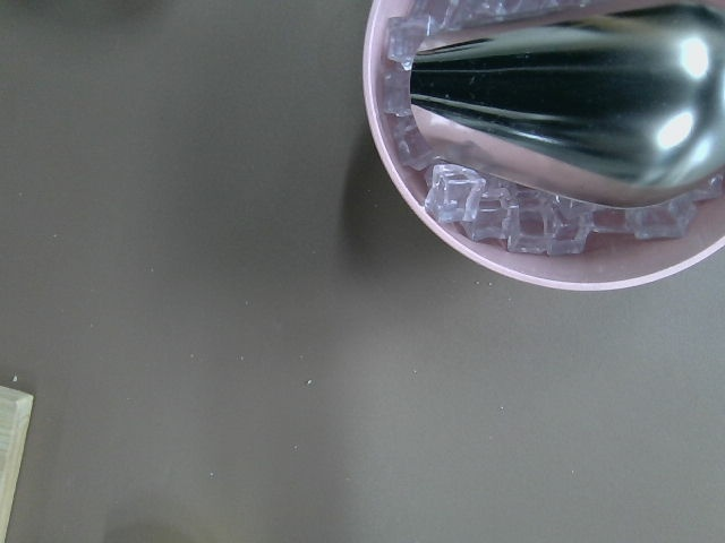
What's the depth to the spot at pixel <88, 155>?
0.338 m

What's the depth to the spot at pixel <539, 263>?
0.272 m

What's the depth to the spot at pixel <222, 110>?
0.335 m

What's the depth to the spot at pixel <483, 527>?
0.339 m

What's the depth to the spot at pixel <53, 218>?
0.340 m

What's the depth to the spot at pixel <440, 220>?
0.265 m

